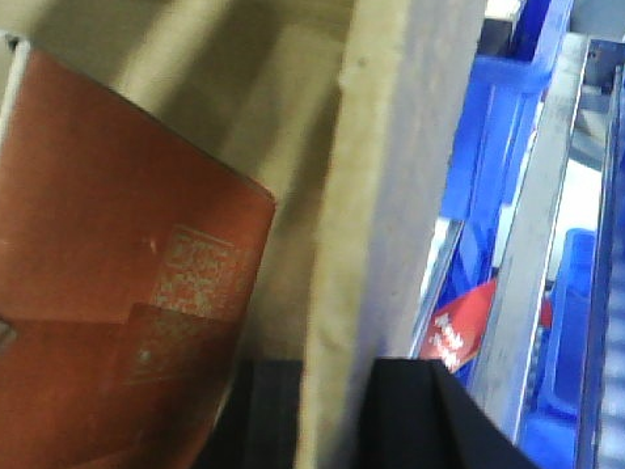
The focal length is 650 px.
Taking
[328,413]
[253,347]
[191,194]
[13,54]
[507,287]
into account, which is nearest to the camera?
[328,413]

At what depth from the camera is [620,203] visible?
550 millimetres

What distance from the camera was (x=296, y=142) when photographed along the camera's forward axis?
27.0 cm

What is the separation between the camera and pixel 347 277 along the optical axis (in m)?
0.076

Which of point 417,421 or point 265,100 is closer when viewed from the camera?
point 417,421

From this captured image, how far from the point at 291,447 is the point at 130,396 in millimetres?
97

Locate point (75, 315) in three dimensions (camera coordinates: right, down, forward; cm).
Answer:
(-5.1, 1.7, 14.3)

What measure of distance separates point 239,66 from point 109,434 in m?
0.169

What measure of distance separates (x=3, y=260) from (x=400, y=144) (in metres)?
0.077

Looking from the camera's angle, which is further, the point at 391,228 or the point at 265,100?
the point at 265,100

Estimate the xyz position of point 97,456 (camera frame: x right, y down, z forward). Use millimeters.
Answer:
(-54, 56, 166)

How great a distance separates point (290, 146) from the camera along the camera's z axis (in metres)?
0.270

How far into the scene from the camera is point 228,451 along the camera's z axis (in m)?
0.089

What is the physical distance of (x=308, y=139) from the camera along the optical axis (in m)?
0.269

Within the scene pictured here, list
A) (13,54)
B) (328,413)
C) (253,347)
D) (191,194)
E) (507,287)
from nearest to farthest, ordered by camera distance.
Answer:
1. (328,413)
2. (13,54)
3. (191,194)
4. (253,347)
5. (507,287)

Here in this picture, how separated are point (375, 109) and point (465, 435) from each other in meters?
0.045

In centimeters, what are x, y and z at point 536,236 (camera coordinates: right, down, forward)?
(18.8, 0.2, 53.6)

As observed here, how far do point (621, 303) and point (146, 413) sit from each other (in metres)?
0.446

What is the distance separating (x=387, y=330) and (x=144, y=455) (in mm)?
110

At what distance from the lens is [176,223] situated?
17.4 centimetres

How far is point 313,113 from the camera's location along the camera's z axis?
271mm

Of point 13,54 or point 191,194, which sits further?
point 191,194

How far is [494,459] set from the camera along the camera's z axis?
81mm
